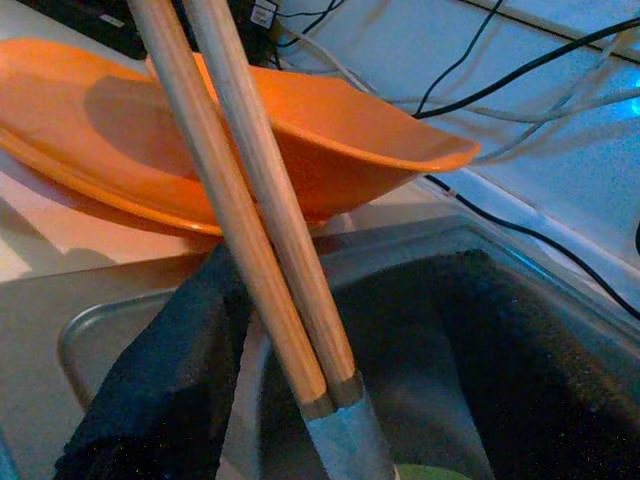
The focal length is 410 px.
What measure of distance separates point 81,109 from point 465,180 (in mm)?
409

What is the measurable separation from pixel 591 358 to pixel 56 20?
0.579m

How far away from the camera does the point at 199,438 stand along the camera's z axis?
64mm

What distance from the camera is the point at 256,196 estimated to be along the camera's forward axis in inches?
2.78

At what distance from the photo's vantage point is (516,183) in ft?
1.534

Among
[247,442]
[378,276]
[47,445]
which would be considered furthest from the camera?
[378,276]

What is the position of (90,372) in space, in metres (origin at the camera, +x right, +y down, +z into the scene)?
(-0.064, 0.039, 0.113)

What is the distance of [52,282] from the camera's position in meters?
0.135

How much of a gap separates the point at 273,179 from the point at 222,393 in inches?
1.55

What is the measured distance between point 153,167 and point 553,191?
41.7 centimetres

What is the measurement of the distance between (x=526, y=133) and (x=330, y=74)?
0.302 metres

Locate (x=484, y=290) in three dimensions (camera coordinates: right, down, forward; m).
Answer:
(0.033, 0.011, 0.078)

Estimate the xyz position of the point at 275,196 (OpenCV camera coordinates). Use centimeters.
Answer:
(-0.7, -0.7, 6.9)

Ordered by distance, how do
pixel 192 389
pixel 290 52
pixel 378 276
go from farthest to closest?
pixel 290 52 → pixel 378 276 → pixel 192 389

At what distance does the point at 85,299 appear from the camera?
134 mm

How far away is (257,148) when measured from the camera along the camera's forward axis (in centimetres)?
6.8

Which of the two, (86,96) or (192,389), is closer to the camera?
(192,389)

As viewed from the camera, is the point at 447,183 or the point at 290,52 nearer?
the point at 447,183

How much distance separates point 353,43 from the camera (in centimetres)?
58.4

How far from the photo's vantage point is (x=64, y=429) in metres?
0.097

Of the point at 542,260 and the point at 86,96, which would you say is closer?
the point at 86,96

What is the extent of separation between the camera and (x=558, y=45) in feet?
1.349

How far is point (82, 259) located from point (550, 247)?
454 mm
